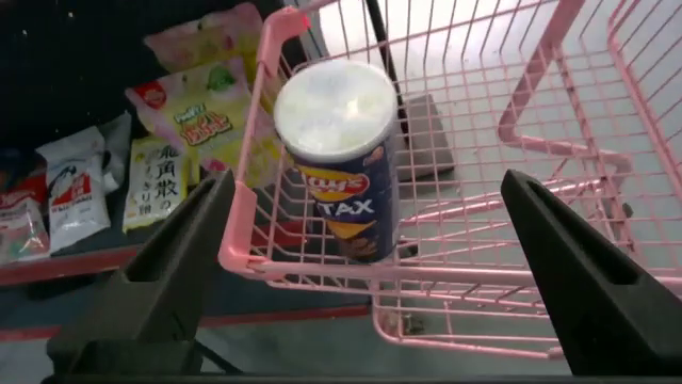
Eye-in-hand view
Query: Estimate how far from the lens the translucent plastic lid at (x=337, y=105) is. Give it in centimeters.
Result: ~18.7 cm.
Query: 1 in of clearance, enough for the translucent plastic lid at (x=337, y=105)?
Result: No.
